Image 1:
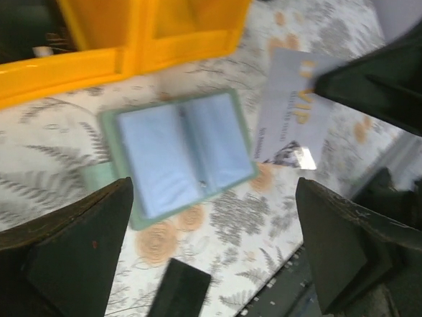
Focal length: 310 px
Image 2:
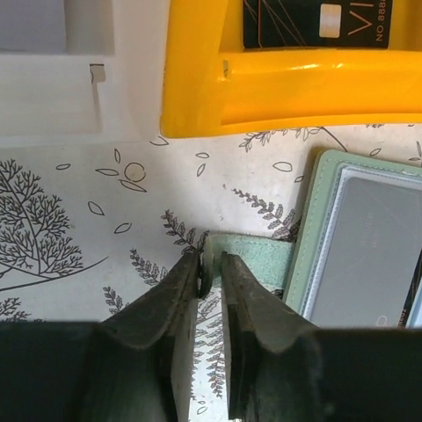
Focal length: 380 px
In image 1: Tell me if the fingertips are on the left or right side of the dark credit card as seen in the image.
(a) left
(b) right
(b)
